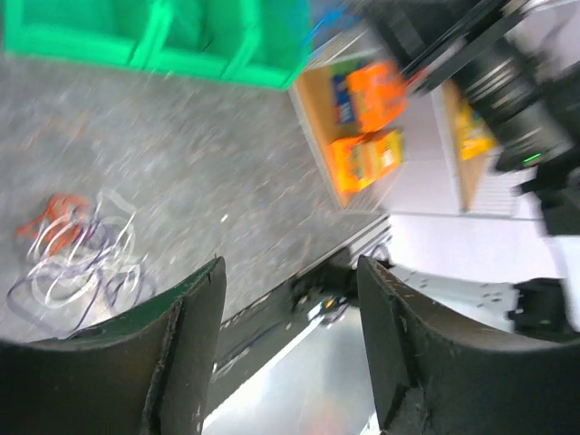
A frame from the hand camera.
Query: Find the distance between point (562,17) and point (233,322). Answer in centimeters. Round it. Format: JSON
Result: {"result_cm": 69}
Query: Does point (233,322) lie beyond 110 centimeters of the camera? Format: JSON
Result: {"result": false}
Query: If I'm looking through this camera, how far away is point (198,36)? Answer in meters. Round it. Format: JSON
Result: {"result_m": 0.46}
